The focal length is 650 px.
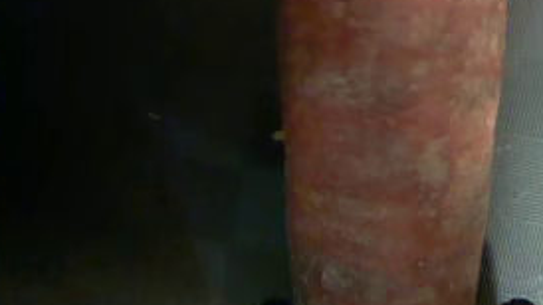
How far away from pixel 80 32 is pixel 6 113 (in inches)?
0.66

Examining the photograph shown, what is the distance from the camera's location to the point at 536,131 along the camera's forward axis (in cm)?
9.1

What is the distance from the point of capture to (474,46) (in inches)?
2.66

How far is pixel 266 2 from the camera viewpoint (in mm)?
93

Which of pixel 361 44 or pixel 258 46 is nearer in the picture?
pixel 361 44

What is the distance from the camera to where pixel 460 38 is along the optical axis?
2.64 inches

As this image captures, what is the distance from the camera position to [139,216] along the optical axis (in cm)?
10.4

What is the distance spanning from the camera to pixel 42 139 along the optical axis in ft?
0.338

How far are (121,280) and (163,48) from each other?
0.037 metres

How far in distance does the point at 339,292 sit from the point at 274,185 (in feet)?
0.080

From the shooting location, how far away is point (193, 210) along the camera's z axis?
102 millimetres

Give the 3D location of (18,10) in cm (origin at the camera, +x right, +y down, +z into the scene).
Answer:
(-3.6, -2.1, 9.9)

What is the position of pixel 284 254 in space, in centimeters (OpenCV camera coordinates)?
(0.2, 1.5, 10.1)

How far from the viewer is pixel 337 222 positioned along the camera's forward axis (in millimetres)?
77

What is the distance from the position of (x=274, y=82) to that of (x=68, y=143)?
3.2 cm

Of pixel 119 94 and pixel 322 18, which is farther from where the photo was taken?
pixel 119 94

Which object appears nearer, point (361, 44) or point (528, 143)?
point (361, 44)

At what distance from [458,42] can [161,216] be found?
0.182 ft

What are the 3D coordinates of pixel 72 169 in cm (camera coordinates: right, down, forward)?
(-2.9, 0.2, 10.3)

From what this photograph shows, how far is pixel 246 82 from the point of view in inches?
3.78
